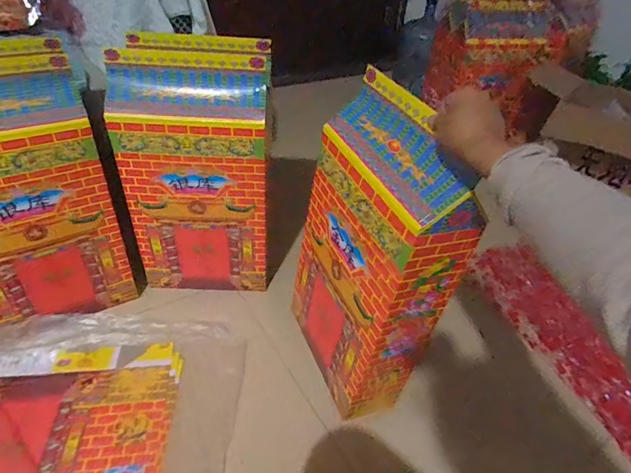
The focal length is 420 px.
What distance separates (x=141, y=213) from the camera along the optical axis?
967 millimetres

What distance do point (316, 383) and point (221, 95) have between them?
0.649m

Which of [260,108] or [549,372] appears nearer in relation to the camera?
[260,108]

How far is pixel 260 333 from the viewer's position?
104.3 centimetres

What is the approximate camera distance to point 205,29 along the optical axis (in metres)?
1.107

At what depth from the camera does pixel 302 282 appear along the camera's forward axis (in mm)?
944

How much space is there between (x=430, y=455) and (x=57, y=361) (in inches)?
32.77

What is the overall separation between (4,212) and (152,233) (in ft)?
0.977

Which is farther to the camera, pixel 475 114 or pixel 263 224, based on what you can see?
pixel 263 224

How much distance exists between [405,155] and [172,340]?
0.704 m

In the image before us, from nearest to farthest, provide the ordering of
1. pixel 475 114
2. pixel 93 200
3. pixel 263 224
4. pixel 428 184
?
pixel 475 114 → pixel 428 184 → pixel 93 200 → pixel 263 224

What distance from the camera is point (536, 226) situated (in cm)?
39.4

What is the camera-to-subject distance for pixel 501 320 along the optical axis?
3.718ft

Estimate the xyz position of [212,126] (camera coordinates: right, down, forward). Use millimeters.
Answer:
(-208, -222, 839)

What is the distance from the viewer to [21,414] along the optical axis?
837 mm

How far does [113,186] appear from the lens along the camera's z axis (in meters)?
0.897

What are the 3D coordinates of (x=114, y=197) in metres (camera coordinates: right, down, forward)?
(-0.442, -0.086, 0.909)

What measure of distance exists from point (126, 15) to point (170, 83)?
14.46 inches

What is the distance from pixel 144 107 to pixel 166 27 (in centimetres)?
35.6

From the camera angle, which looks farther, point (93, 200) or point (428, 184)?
point (93, 200)

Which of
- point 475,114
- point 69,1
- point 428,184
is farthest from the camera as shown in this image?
point 69,1

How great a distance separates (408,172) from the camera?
60.8 cm

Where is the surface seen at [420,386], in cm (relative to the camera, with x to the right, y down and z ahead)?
(22.5, 32.3, 91.4)
